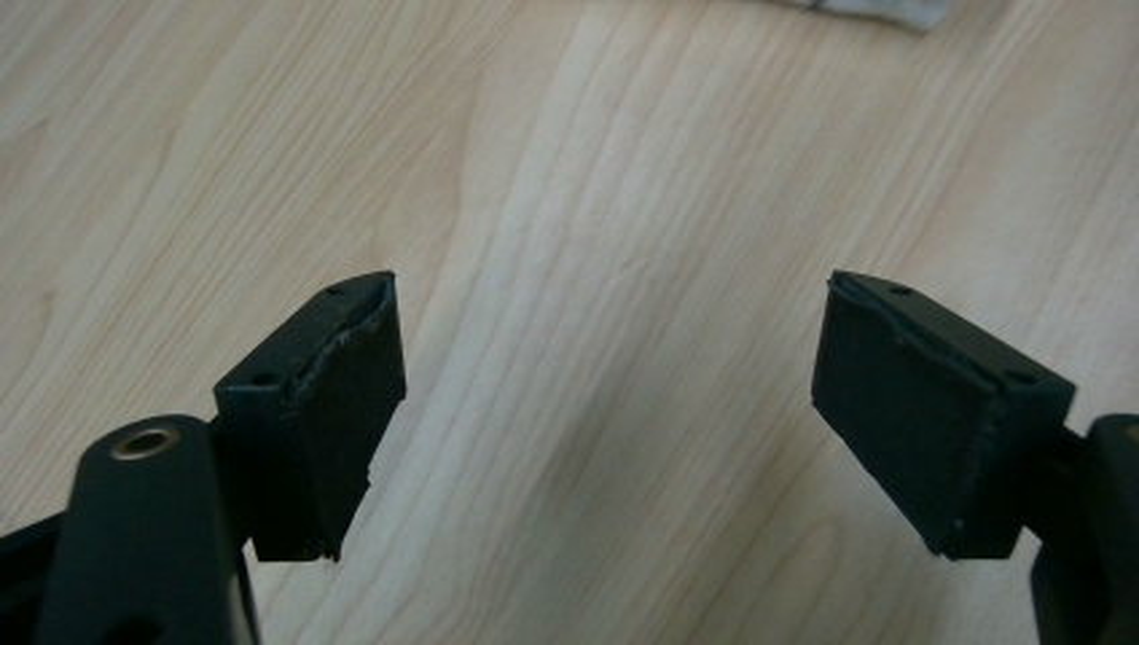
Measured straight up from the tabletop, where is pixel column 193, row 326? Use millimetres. It's 0 mm up.
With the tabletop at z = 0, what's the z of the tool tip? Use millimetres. The drop is 23 mm.
